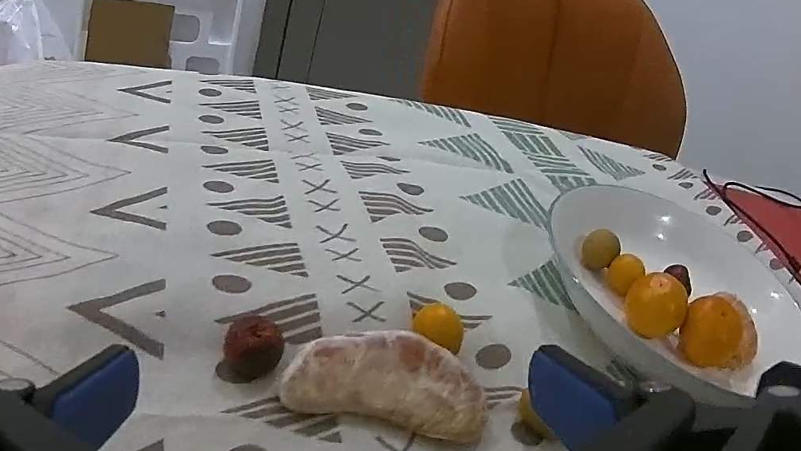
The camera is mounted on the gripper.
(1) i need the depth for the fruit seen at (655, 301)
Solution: That's 30.0 centimeters.
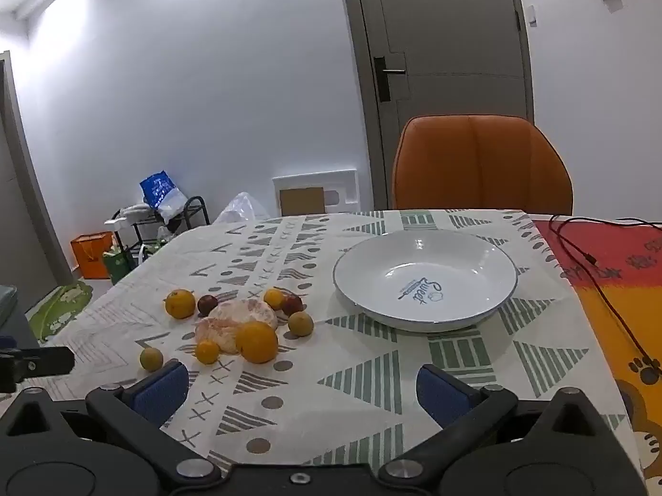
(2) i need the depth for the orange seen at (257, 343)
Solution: That's 33.0 centimeters.
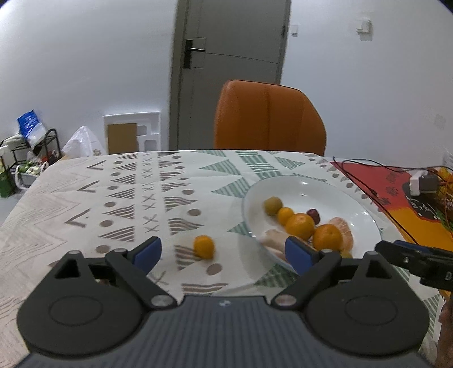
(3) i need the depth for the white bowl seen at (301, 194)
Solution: That's 33.0 centimeters.
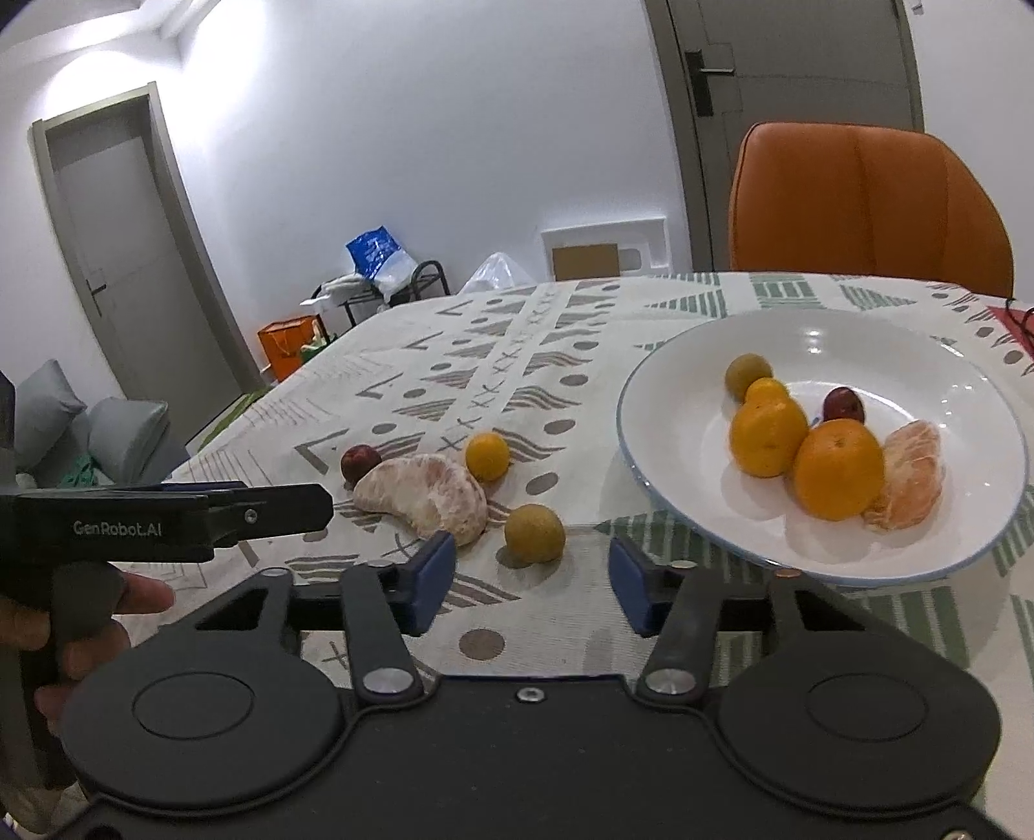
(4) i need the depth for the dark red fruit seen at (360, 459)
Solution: That's 28.1 centimeters.
